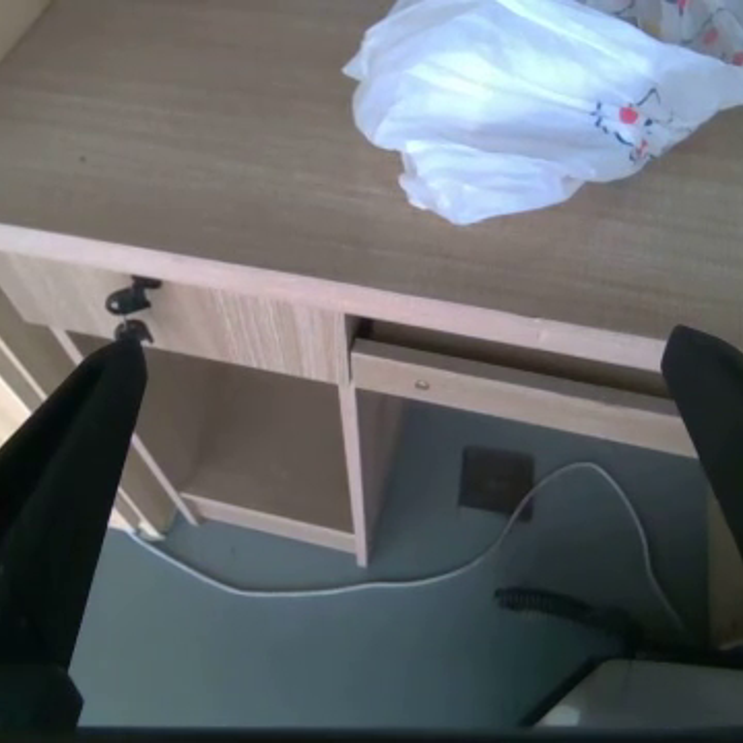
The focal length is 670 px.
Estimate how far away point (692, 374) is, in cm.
11.5
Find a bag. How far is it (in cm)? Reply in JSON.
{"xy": [529, 95], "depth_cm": 36.9}
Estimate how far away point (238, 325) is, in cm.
51.2
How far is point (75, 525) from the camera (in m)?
0.097
